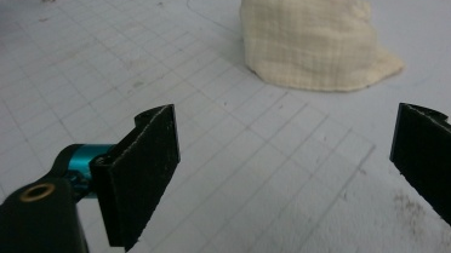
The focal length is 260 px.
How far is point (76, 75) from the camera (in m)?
0.241
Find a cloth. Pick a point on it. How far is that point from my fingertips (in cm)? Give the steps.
Where the fingertips would meet: at (277, 122), depth ~ 11.2 cm
Cloth: at (312, 29), depth ~ 20.4 cm
Ahead = object depth - fingertip depth = 20.4 - 11.2 = 9.2 cm
Right of the fingertips ~ 3.4 cm
Down from the fingertips ~ -6.7 cm
Straight-line distance = sqrt(ahead**2 + right**2 + down**2) = sqrt(9.2**2 + 3.4**2 + (-6.7)**2) = 11.9 cm
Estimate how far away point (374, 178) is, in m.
0.165
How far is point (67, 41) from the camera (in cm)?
27.8
